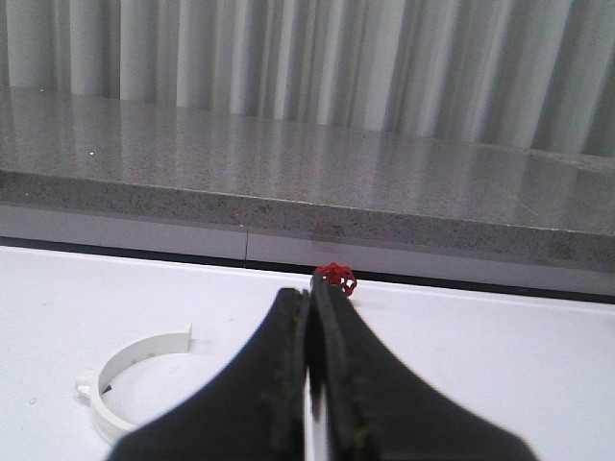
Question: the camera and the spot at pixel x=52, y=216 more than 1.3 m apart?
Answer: no

